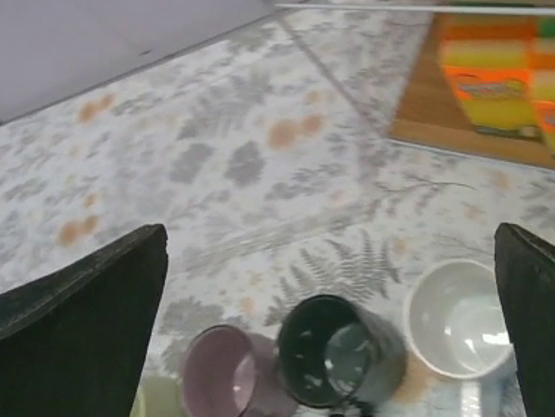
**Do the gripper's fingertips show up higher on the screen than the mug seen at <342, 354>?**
Yes.

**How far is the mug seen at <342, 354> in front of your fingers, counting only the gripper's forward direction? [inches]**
5.0 in ahead.

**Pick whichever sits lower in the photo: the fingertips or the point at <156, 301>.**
In the photo, the point at <156, 301> appears lower than the fingertips.

